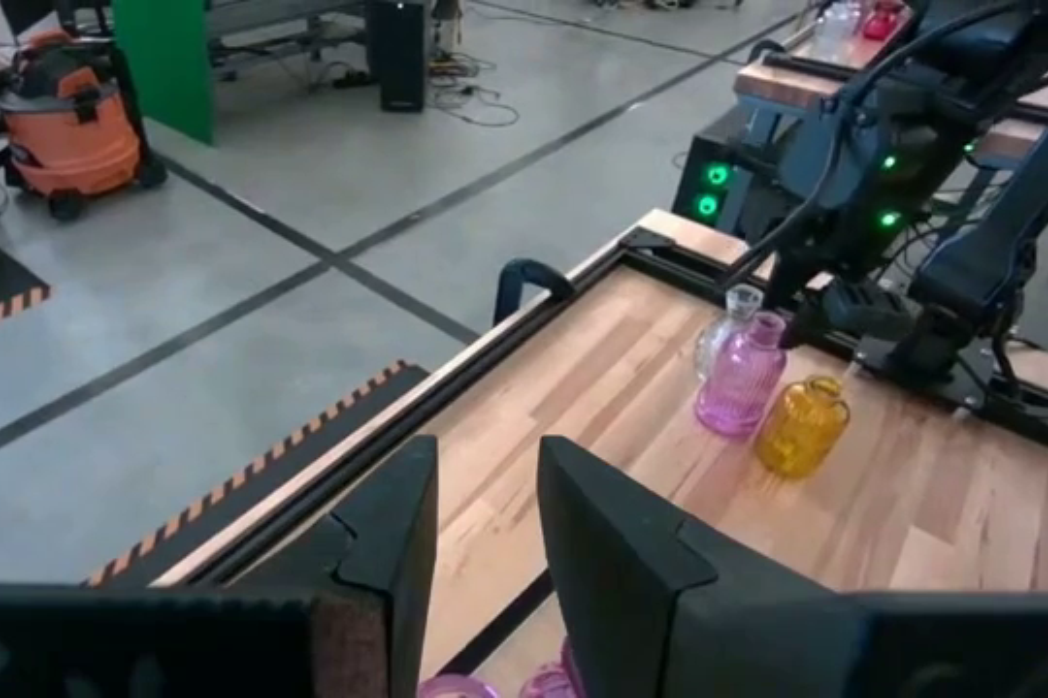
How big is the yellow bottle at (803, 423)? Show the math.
Physical size ≈ 10.3 cm
Endpoints: (772, 471), (834, 379)
Size in the image = √((834 − 772)² + (471 − 379)²) = 111 px
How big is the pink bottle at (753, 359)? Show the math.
Physical size ≈ 13.0 cm
Endpoints: (718, 430), (776, 314)
Size in the image = √((776 − 718)² + (430 − 314)²) = 130 px
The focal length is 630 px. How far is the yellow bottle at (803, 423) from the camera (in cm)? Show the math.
Depth = focal length × physical size / size in the image = 630 × 10.3 / 111 = 58.5 cm
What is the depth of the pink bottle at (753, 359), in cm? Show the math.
Depth = focal length × physical size / size in the image = 630 × 13.0 / 130 = 63.0 cm
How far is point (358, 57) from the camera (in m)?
4.138
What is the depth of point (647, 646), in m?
0.065
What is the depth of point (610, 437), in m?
0.639
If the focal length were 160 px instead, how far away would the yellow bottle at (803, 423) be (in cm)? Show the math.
Depth = focal length × physical size / size in the image = 160 × 10.3 / 111 = 14.8 cm
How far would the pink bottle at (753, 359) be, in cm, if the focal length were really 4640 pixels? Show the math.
Depth = focal length × physical size / size in the image = 4640 × 13.0 / 130 = 464.0 cm
